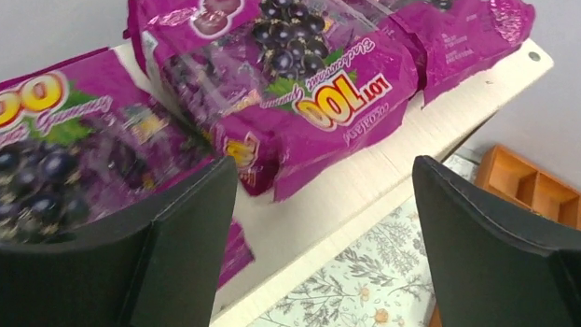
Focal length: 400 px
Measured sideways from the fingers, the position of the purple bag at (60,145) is 0.124 metres left.
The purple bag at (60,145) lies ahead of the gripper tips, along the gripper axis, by 0.023 metres.
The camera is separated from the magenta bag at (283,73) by 0.242 metres.
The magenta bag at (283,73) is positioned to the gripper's left.
